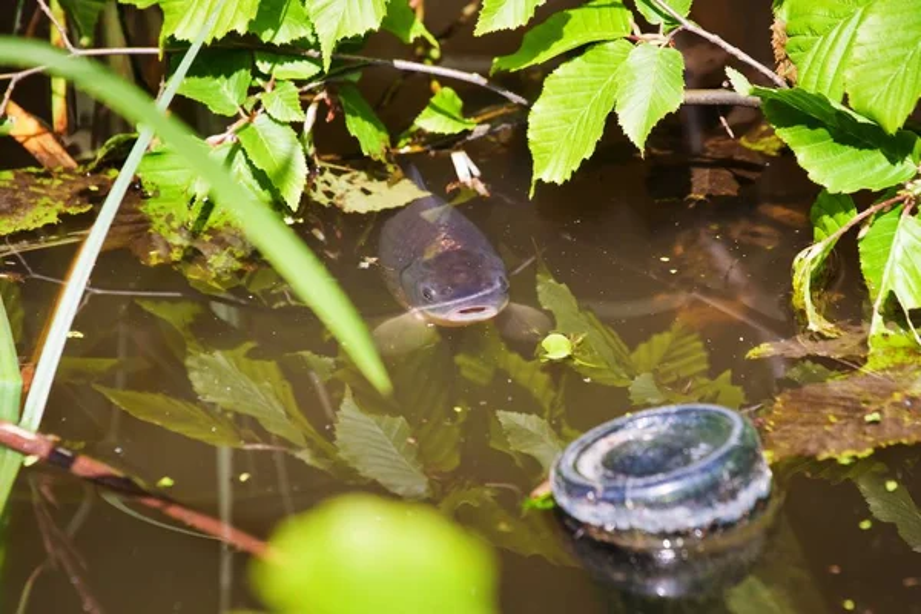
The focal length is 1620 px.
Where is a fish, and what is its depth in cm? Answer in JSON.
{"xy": [442, 275], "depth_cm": 78.8}
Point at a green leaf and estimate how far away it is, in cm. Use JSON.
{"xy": [838, 141], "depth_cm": 73.3}
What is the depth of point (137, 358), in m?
0.75
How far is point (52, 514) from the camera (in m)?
0.64
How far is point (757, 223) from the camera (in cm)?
83.6
